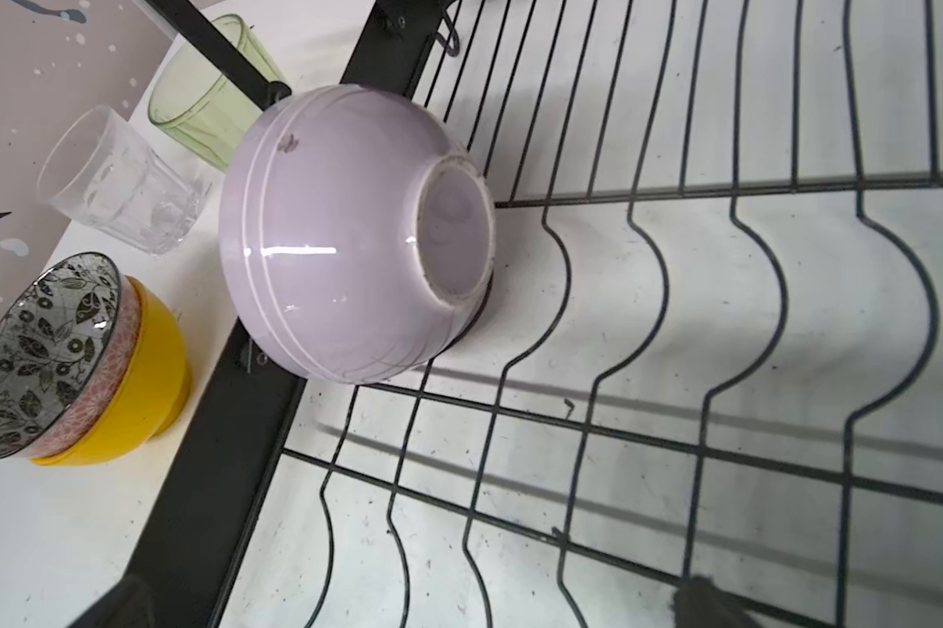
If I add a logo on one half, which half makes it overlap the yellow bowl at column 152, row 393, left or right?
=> left
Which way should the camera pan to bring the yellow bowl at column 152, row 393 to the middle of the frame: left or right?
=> left
